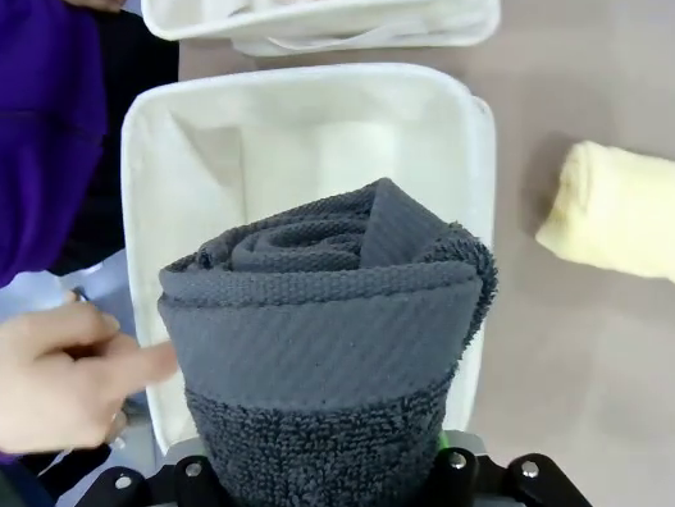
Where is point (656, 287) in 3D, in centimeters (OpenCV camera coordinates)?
(24.3, 2.2, 29.5)

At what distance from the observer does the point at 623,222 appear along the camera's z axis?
0.238m

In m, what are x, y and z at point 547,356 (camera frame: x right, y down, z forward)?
(0.167, 0.080, 0.337)

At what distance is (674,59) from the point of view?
25.4 centimetres

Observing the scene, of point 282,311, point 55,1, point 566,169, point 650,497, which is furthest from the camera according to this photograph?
point 55,1

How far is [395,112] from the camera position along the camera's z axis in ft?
0.982

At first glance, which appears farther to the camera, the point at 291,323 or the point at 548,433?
the point at 548,433

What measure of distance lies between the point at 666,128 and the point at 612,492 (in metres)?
0.314

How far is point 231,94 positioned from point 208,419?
0.725 feet

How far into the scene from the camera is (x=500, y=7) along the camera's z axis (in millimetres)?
294

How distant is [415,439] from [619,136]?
0.299 metres

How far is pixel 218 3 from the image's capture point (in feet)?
1.064

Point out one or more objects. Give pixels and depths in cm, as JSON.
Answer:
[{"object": "grey roll", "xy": [327, 334], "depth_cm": 7.5}]

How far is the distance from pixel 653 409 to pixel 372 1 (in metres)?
0.367

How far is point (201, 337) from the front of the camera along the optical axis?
0.080 m

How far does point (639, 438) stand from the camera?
31.7 cm

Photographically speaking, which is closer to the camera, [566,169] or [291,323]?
[291,323]

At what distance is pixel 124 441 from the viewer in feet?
5.984
